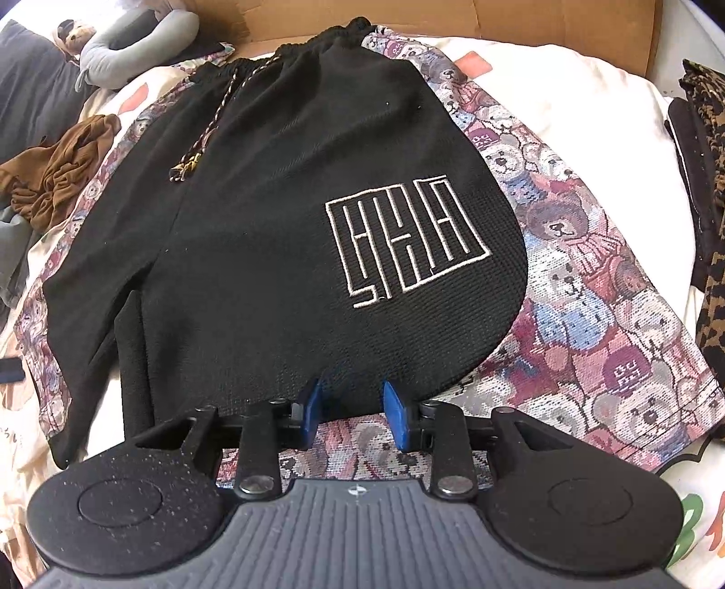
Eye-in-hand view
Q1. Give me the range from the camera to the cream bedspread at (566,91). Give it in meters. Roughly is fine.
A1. The range from the camera to the cream bedspread at (566,91) is 0.22 m.

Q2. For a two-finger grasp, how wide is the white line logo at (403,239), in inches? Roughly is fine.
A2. The breadth of the white line logo at (403,239) is about 3 in.

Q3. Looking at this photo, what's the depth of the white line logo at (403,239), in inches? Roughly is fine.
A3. The white line logo at (403,239) is at a depth of 8 in.

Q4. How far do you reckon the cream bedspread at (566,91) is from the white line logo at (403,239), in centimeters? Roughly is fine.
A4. The actual distance between the cream bedspread at (566,91) and the white line logo at (403,239) is close to 23 cm.

